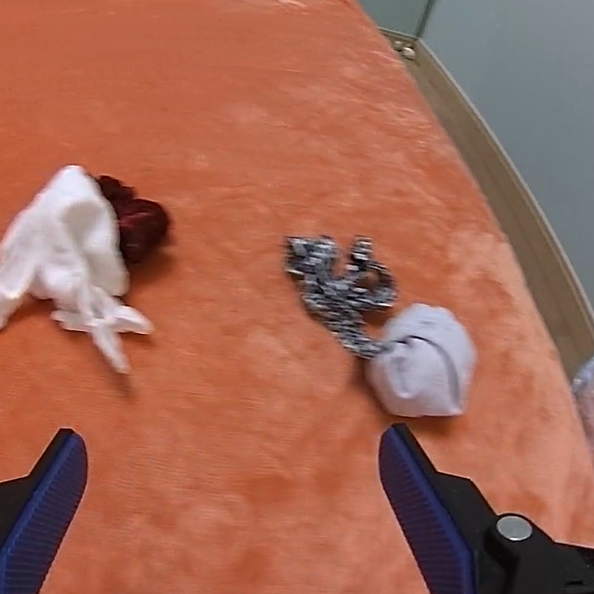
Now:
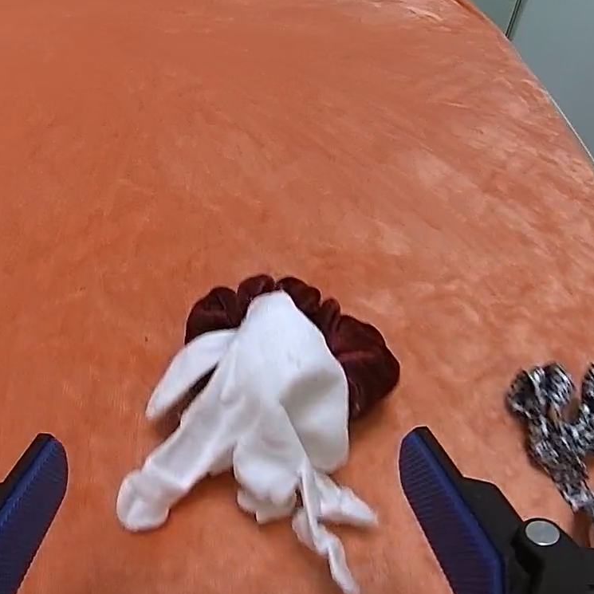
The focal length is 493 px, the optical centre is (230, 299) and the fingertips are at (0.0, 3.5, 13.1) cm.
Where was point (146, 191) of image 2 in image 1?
[18, 136]
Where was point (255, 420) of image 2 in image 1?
[49, 237]
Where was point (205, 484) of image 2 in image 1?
[32, 304]
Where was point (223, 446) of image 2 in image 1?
[35, 263]
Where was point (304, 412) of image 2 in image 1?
[84, 236]
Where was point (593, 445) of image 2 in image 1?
[367, 299]
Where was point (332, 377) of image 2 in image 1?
[98, 208]
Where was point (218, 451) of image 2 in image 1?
[32, 268]
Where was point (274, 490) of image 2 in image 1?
[62, 287]
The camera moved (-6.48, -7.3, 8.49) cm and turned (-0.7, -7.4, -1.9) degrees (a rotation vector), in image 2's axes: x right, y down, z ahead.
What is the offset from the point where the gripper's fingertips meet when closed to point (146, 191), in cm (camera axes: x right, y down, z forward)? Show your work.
In image 1: (18, 136)
Lens distortion: too large to triangulate
Estimated depth ≈ 26.5 cm
Right of the camera ≈ -4.6 cm
Down from the camera ≈ -6.0 cm
From the fingertips = (right, down, depth) − fingertips = (-4.6, -6.0, 26.5) − (0.0, 3.5, 13.1) = (-4.6, -9.5, 13.4) cm
Would closing now pinch that exact spot? no
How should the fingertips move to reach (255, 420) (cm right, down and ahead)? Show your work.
In image 1: (49, 237)
Lens distortion: small
With the camera's turn undone = (49, 237) rotated by (0.7, 7.4, 1.9) degrees = (120, 229)
Disparity in y = 229 − 420 = -191 px
Pixels from centre = 229 − 299 = -70 px
Depth = (focal length × move down − pixels from centre × move ahead) / disparity = (493 × (-7.3) − (-70) × 8.49) / (-191) = (-3598.9 − (-594.3)) / (-191) = -3004.6 / (-191) = 15.7 cm
Right of the camera = (x − centre x) × depth / focal length = (255 − 230) × 15.7 / 493 = 0.8 cm
Down from the camera = (y − centre y) × depth / focal length = (420 − 299) × 15.7 / 493 = 3.9 cm
From the fingertips = (right, down, depth) − fingertips = (0.8, 3.9, 15.7) − (0.0, 3.5, 13.1) = (0.8, 0.4, 2.6) cm
Would closing now pinch that exact spot? no
